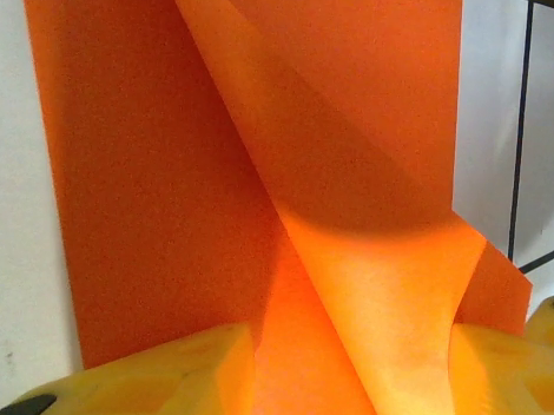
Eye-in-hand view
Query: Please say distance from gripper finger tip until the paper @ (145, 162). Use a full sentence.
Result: The paper @ (145, 162) lies roughly 53 millimetres from the fingertips.
